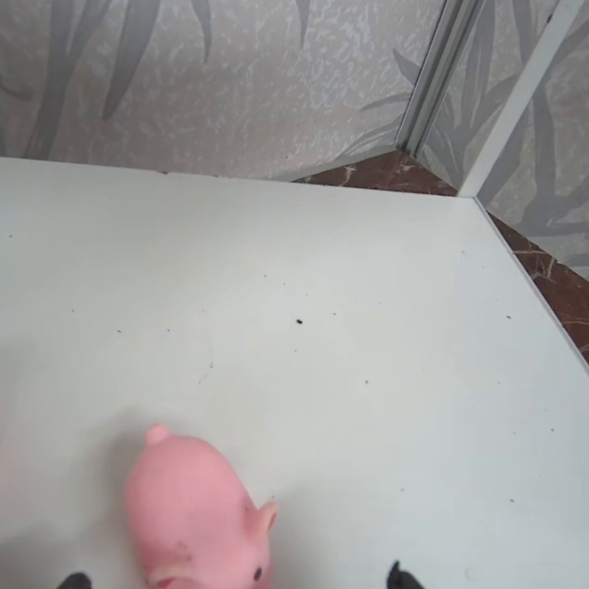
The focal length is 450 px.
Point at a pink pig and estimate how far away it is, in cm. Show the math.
Location: (195, 520)
Opposite edges: (133, 535), (268, 544)
Size in the image = √((268 − 133)² + (544 − 535)²) = 135 px
Physical size ≈ 3.2 cm
Distance = focal length × physical size / size in the image = 450 × 3.2 / 135 = 10.7 cm
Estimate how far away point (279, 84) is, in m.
0.52
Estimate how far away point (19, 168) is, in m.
0.22
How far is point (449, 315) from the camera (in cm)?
19.5
